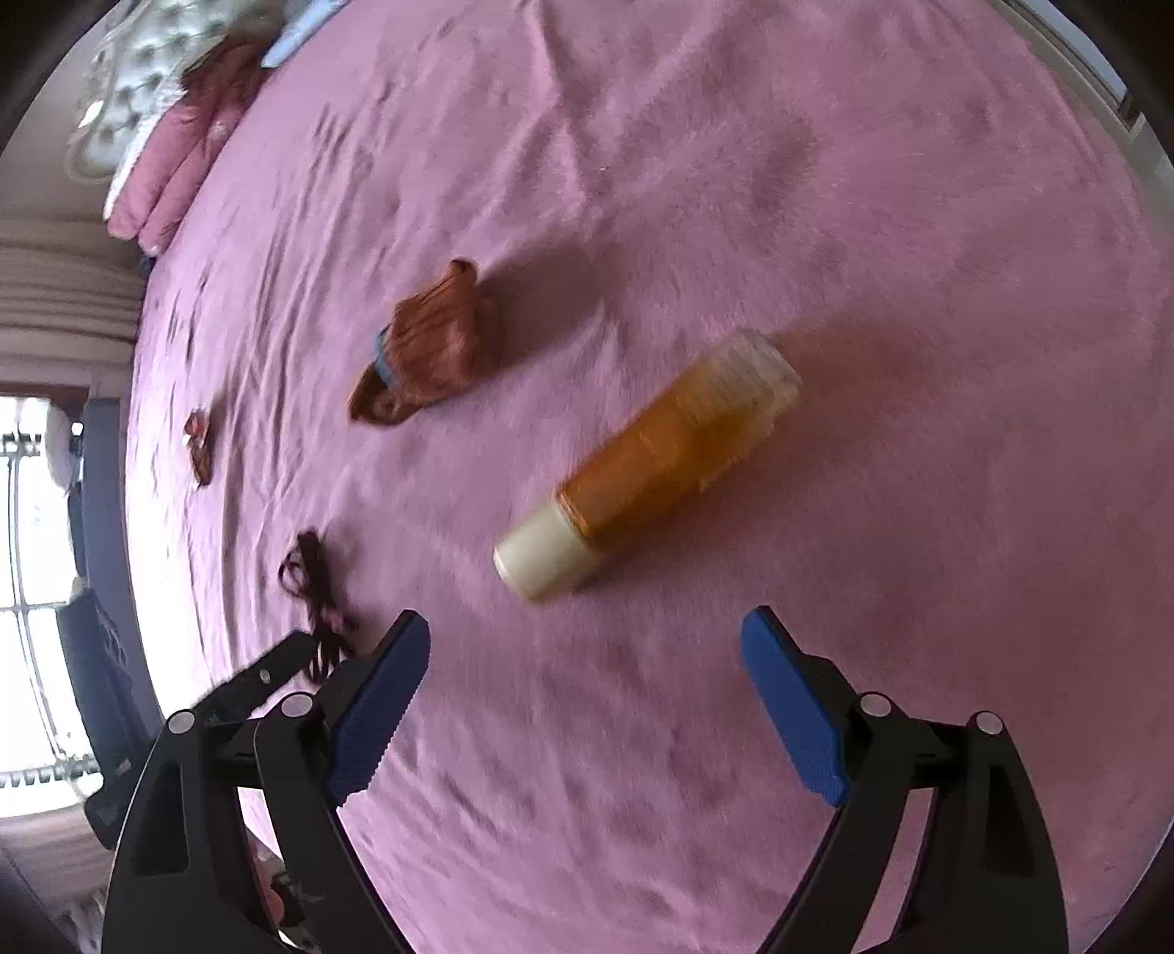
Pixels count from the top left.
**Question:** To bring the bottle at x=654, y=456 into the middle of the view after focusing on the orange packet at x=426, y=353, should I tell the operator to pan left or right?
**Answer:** right

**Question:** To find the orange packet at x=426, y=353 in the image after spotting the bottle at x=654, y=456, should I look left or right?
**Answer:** left

